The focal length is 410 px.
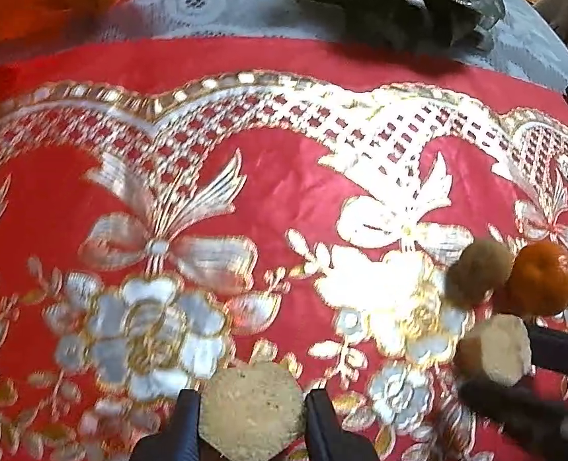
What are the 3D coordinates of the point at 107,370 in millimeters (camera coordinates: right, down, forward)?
(-63, 49, 128)

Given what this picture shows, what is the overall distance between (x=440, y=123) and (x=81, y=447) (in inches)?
9.42

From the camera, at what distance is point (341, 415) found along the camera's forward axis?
0.136m

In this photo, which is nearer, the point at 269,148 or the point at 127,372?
the point at 127,372

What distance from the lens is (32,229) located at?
14.6 centimetres

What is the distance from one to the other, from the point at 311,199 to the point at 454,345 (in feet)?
0.290

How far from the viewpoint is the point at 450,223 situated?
188 millimetres

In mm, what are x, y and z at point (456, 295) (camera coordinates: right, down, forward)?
(78, 27, 170)

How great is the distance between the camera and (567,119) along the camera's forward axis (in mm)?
273

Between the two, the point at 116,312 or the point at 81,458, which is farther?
the point at 116,312

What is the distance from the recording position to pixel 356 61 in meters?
0.233

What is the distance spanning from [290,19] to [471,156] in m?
0.147

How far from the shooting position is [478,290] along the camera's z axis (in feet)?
0.541

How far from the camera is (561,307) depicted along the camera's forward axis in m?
0.151

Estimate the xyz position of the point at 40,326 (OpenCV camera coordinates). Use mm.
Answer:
(-91, 33, 129)

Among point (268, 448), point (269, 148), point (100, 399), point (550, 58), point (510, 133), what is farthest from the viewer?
point (550, 58)

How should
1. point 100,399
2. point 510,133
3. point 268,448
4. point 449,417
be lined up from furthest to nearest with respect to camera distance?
point 510,133 → point 449,417 → point 100,399 → point 268,448

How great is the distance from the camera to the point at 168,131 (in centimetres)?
18.1

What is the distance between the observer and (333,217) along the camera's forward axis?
175 mm

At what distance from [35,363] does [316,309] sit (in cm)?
11.0

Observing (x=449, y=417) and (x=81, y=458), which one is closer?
(x=81, y=458)

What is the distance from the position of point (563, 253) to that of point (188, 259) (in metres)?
0.167

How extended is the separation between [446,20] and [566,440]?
28.7cm
